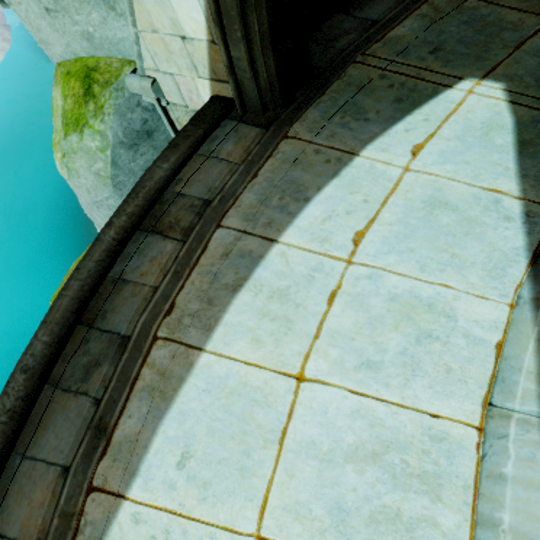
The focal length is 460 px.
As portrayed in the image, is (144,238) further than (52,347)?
Yes

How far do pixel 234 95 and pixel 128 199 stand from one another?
1289 millimetres

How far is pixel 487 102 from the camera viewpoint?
11.6 feet

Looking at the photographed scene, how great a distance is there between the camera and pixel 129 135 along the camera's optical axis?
578cm

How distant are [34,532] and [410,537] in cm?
208

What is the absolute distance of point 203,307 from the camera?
3.16m

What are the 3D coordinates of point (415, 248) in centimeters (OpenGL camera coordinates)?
(89, 13, -300)

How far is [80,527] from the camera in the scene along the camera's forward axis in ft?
8.26

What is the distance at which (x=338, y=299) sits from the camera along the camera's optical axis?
9.61 feet

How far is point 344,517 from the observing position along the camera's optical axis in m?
2.26

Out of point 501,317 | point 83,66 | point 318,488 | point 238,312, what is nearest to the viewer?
point 318,488

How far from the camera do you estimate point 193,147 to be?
406cm

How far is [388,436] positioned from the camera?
7.94ft

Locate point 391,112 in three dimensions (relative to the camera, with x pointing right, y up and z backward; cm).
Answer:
(91, 121, -373)

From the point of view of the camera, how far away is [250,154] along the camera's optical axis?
390 centimetres

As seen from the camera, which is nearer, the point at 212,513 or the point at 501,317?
the point at 212,513

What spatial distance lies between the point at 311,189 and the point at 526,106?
5.04 feet

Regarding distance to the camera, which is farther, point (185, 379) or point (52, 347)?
point (52, 347)

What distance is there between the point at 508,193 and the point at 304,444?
198cm

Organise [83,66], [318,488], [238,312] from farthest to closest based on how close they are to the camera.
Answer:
[83,66] > [238,312] > [318,488]

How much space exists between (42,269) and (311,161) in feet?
95.4

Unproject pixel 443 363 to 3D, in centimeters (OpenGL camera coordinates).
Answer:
(90, -50, -256)

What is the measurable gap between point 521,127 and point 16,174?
129 feet
